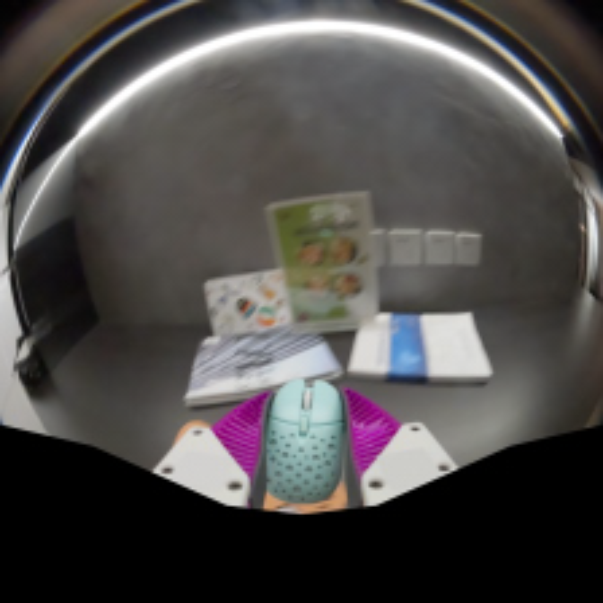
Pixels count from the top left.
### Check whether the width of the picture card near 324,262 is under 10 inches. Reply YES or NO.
YES

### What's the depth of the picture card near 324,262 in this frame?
20.0 inches

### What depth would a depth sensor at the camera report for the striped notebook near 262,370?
18.0 inches

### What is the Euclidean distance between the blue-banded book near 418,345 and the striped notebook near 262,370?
13.0 inches

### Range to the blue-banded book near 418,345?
17.7 inches

